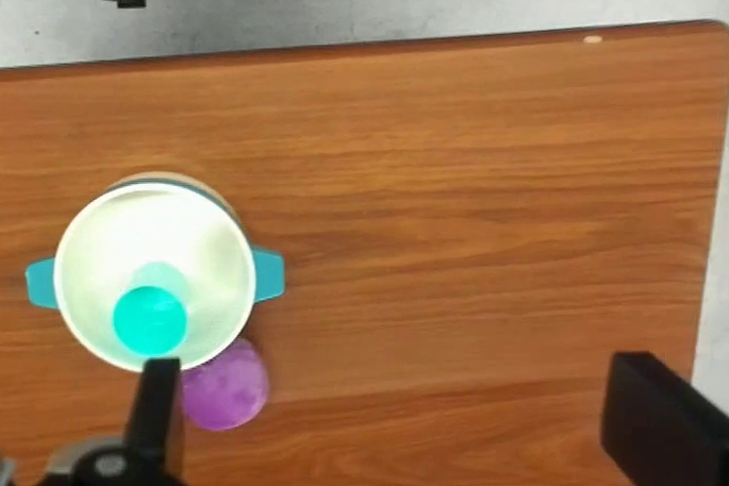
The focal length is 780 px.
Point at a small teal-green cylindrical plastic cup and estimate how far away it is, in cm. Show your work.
Pixel: (151, 306)
Edge pixels: (114, 308), (186, 310)
Apparent size = sqrt((186 - 114)^2 + (310 - 308)^2) = 72 px
True size: about 4.5 cm
Distance from the camera = focal length * true size / apparent size = 780 * 4.5 / 72 = 48.8 cm
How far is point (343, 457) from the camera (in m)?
0.599
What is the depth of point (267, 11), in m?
1.190
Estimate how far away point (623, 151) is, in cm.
52.1
